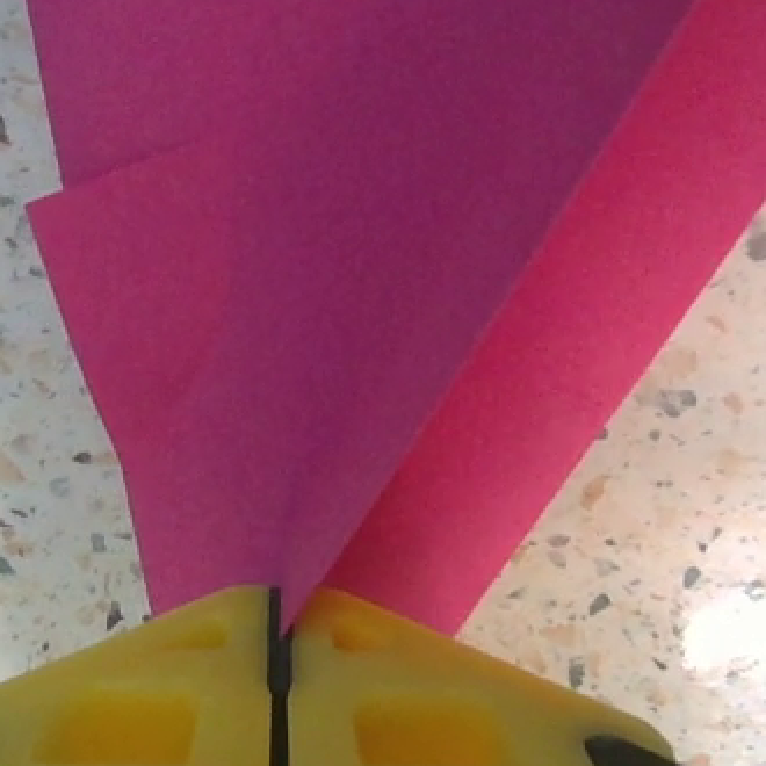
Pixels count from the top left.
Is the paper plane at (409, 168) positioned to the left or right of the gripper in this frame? right
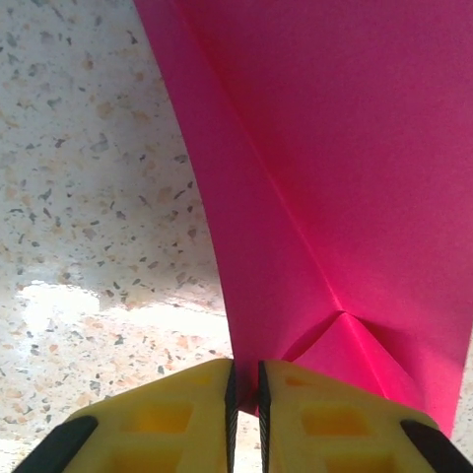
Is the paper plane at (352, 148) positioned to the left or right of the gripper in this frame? right
